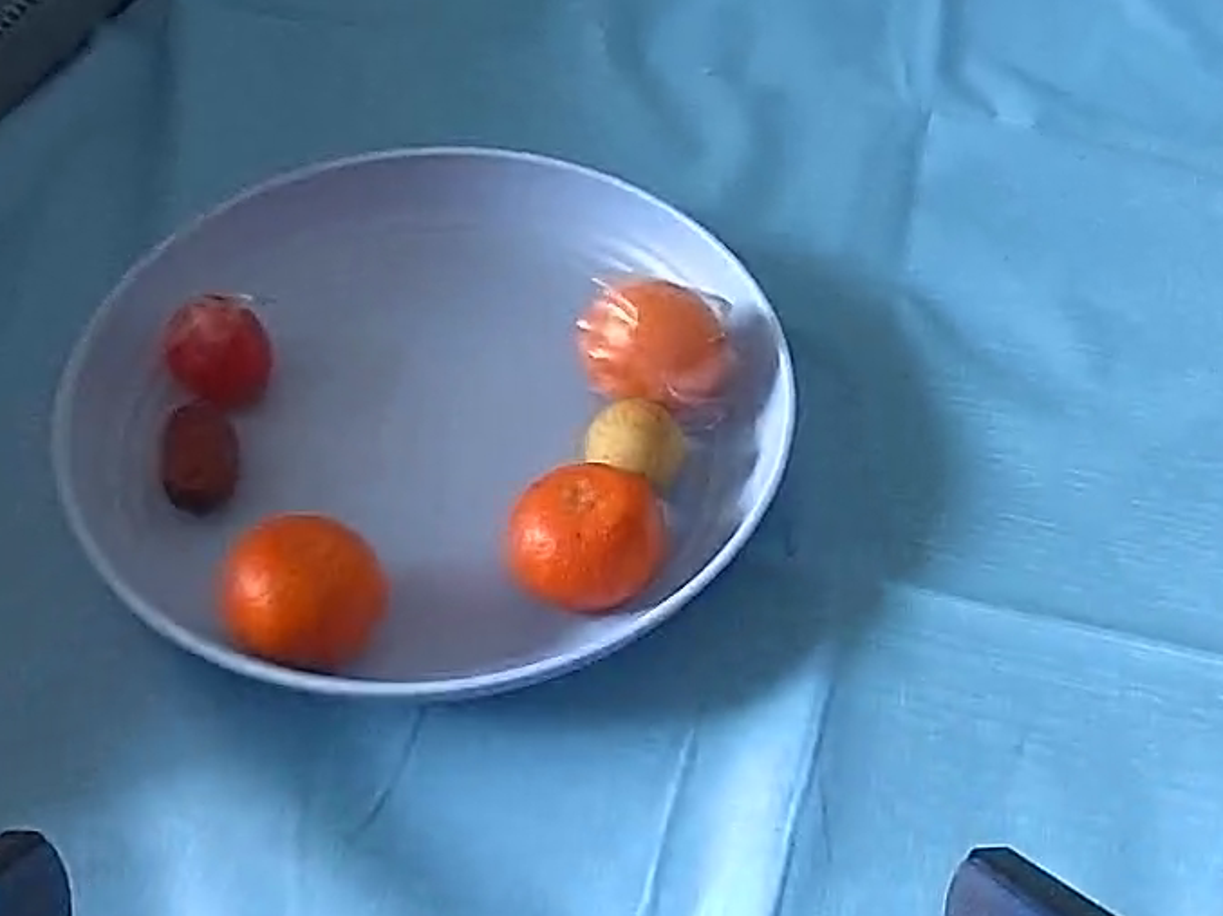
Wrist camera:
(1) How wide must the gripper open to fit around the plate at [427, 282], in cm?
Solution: 19.7 centimetres.
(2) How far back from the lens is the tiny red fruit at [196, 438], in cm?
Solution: 35.9 centimetres.
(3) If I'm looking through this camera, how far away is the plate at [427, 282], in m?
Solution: 0.406 metres.
